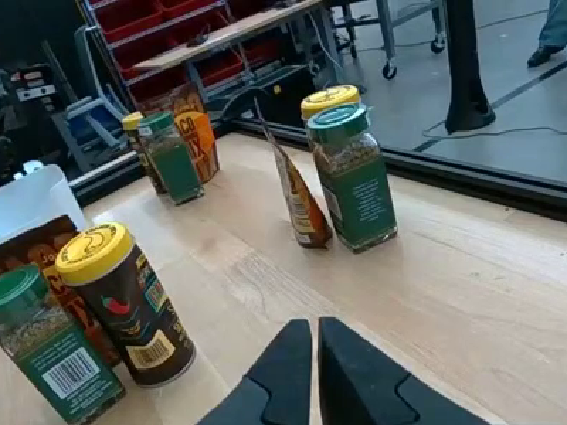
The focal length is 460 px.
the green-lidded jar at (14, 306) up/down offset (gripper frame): down 64 mm
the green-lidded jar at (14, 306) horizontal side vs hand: left
